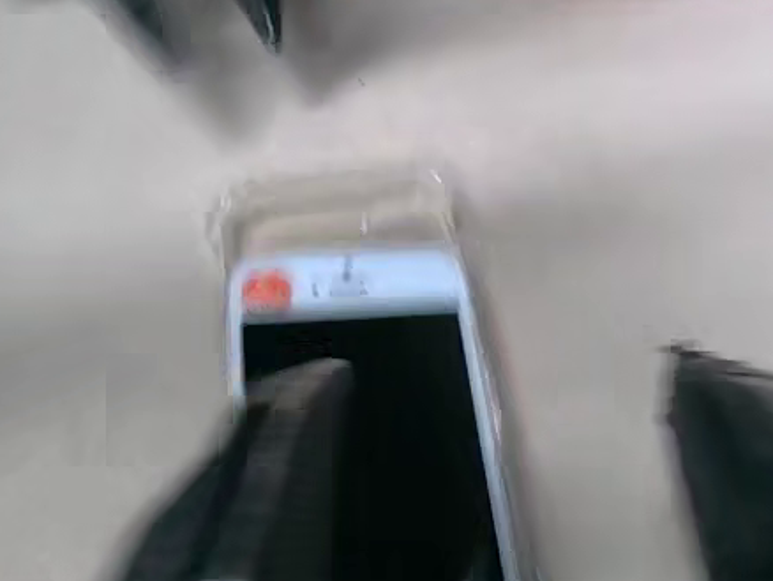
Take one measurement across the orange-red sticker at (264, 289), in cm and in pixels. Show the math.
Real size ≈ 1.2 cm
Opposite edges: (242, 289), (292, 289)
Apparent size = 292 - 242 = 50 px
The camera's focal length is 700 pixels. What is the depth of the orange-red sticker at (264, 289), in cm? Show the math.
Depth = focal length * real size / apparent size = 700 * 1.2 / 50 = 16.8 cm
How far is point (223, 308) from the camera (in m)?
0.169
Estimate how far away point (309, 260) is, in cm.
16.7
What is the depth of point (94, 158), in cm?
17.8
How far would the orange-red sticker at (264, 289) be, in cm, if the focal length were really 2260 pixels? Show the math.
Depth = focal length * real size / apparent size = 2260 * 1.2 / 50 = 54.2 cm
